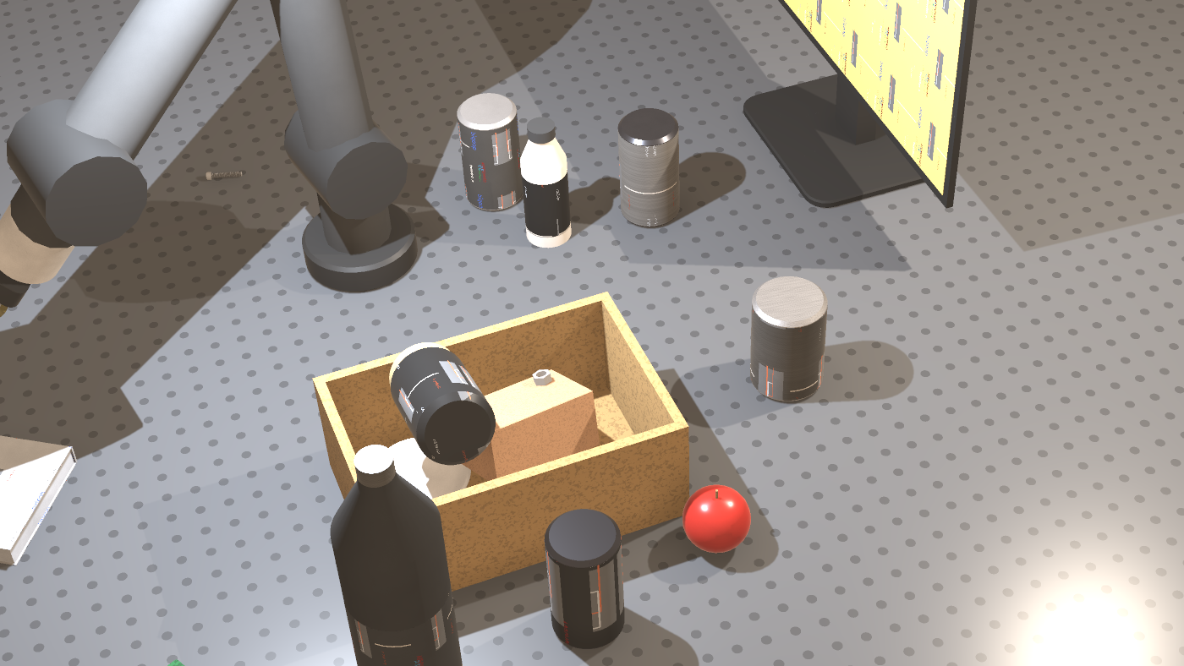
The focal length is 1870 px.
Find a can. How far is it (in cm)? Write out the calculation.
Pixel: (649, 166)
Edge pixels: (648, 108), (649, 226)
Size in the image = sqrt((649 - 648)**2 + (226 - 108)**2) = 118 px
Physical size ~ 13.3 cm
Distance from the camera = focal length * physical size / size in the image = 1870 * 13.3 / 118 = 210.8 cm
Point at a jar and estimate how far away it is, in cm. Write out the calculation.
Pixel: (441, 404)
Edge pixels: (407, 424), (474, 381)
Size in the image = sqrt((474 - 407)**2 + (424 - 381)**2) = 80 px
Physical size ~ 7.1 cm
Distance from the camera = focal length * physical size / size in the image = 1870 * 7.1 / 80 = 166.0 cm
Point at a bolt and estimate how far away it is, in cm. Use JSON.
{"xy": [222, 175], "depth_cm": 218.3}
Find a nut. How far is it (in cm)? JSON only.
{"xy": [542, 377], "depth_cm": 179.4}
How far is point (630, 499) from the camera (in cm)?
173.8
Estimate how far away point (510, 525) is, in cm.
169.7
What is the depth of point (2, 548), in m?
1.76
